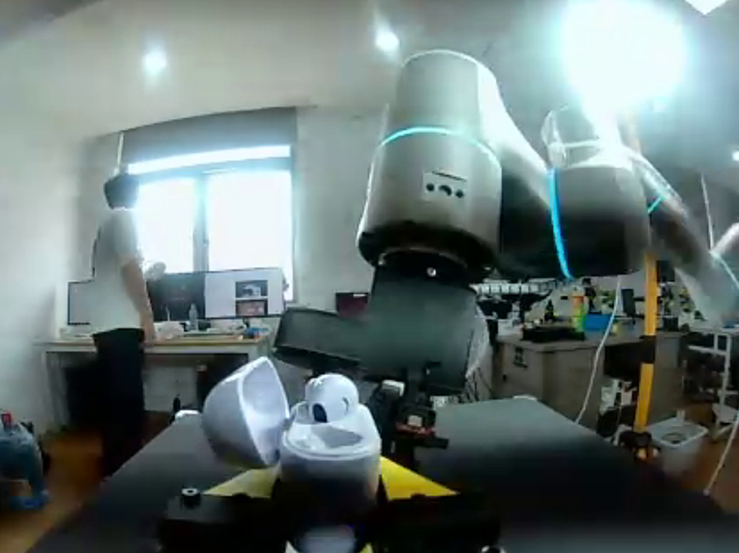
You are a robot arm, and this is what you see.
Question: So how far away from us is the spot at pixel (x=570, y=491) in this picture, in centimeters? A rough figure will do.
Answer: 31 cm

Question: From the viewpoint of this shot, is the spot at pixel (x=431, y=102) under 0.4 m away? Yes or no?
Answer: yes

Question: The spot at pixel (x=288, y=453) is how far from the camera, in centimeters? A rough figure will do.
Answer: 8 cm

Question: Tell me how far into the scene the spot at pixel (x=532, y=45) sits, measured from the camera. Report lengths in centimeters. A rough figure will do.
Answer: 214 cm

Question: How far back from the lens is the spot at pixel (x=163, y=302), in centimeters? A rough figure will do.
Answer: 229 cm

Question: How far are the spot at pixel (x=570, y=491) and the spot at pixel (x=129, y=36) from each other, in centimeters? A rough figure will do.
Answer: 273 cm

